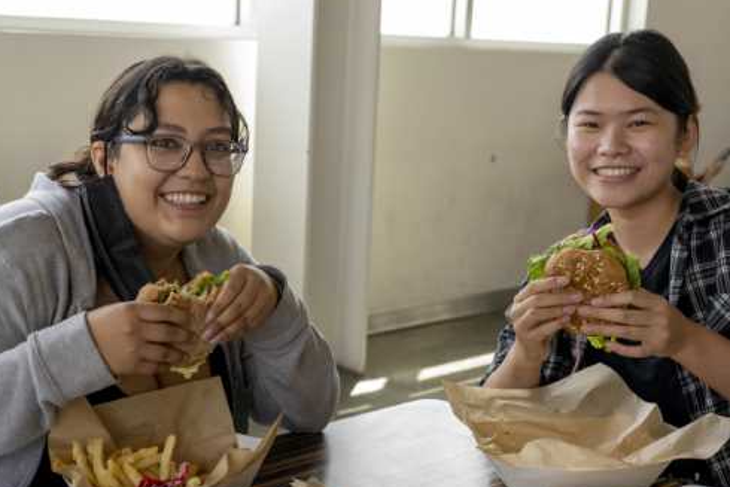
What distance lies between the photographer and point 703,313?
1755 millimetres

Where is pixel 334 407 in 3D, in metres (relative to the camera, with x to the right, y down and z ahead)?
(-0.05, 0.26, 1.74)

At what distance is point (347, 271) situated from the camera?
15.0ft

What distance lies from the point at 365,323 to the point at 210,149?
308 cm

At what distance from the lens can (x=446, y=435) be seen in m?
1.63

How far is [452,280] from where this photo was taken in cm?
563

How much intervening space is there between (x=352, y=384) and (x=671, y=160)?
2781 millimetres

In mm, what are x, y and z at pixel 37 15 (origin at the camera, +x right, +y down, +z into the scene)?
(-1203, -837, 4099)

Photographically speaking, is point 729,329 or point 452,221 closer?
point 729,329

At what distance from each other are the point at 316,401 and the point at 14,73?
2.71 m

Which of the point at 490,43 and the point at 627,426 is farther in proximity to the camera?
the point at 490,43

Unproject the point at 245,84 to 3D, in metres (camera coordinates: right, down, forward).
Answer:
(-0.50, -0.67, 4.68)

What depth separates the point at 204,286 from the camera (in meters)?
1.56

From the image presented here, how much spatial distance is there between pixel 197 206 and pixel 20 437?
417 mm

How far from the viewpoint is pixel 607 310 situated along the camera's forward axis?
1.51m

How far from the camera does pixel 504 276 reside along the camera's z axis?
593cm

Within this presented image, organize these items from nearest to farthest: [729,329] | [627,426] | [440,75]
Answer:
[627,426]
[729,329]
[440,75]

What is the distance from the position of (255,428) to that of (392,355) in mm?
2177

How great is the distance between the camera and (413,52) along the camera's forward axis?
520 cm

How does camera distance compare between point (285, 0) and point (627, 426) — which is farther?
point (285, 0)

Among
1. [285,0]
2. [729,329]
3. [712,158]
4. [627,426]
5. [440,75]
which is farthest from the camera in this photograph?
[712,158]

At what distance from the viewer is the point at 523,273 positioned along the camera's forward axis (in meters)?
6.02

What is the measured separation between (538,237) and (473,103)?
95cm
